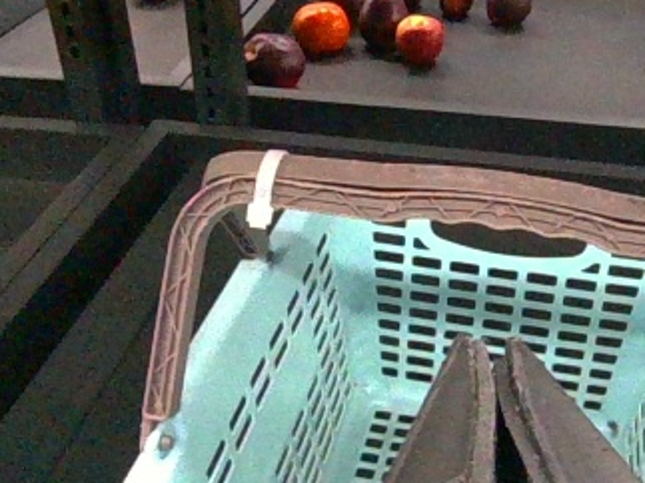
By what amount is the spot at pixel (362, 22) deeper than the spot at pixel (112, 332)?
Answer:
539 mm.
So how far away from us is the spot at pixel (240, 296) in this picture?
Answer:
445 mm.
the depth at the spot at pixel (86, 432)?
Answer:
615 mm.
